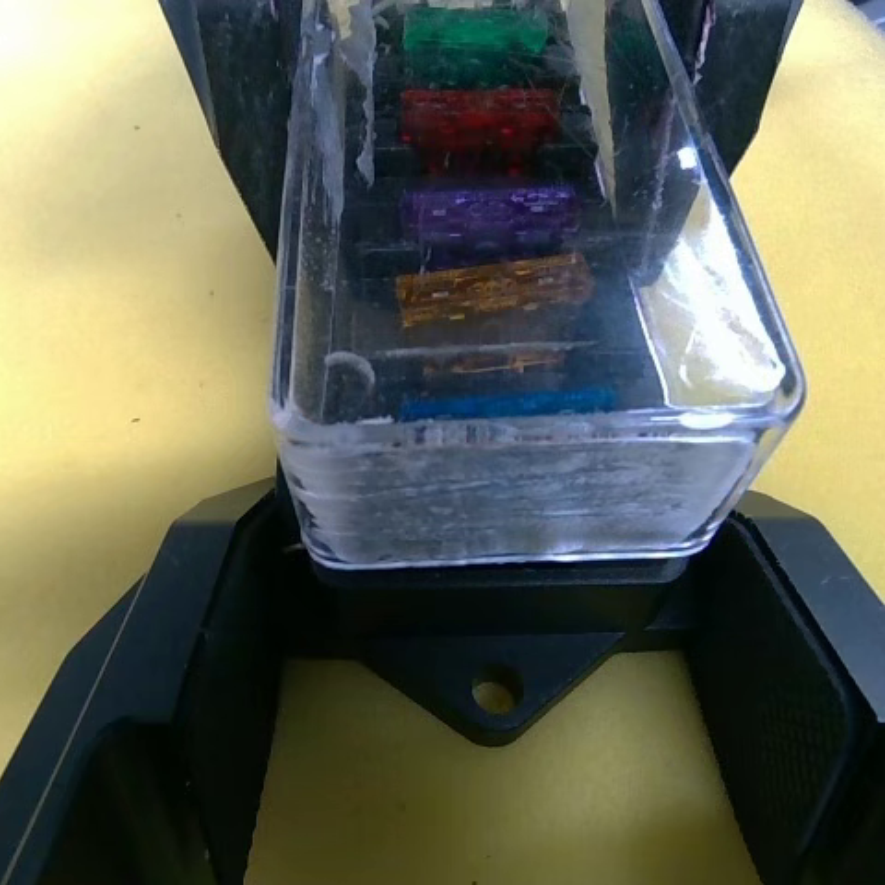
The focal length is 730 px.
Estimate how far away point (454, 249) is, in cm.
7.8
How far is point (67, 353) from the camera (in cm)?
12.1
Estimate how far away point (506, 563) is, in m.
0.07
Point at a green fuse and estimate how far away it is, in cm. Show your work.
Pixel: (456, 47)
Opposite edges: (404, 47), (542, 47)
Size in the image = 542 - 404 = 138 px
Real size ~ 1.7 cm
Depth = focal length * real size / size in the image = 730 * 1.7 / 138 = 9.0 cm
